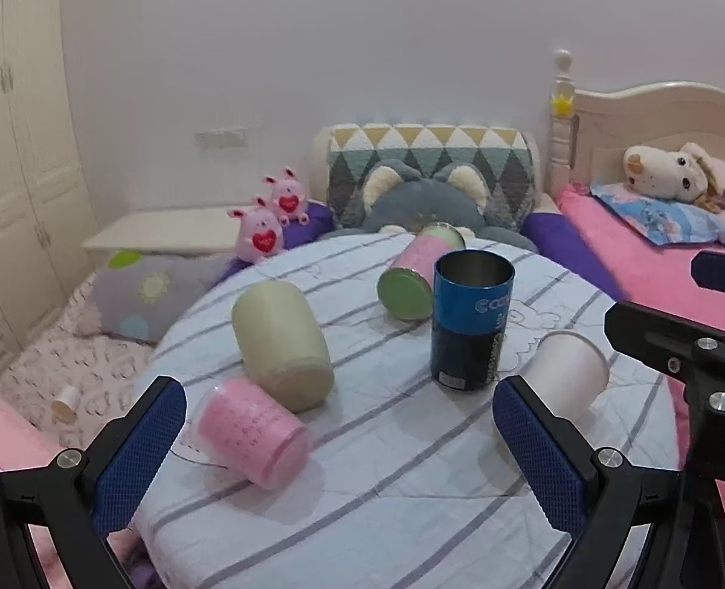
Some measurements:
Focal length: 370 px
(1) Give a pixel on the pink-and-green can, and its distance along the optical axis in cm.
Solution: column 415, row 270, 37.1 centimetres
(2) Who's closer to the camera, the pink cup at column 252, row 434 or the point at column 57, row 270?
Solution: the pink cup at column 252, row 434
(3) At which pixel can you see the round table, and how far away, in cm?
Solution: column 376, row 527, 20.9 centimetres
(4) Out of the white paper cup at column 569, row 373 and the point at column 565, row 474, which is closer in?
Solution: the point at column 565, row 474
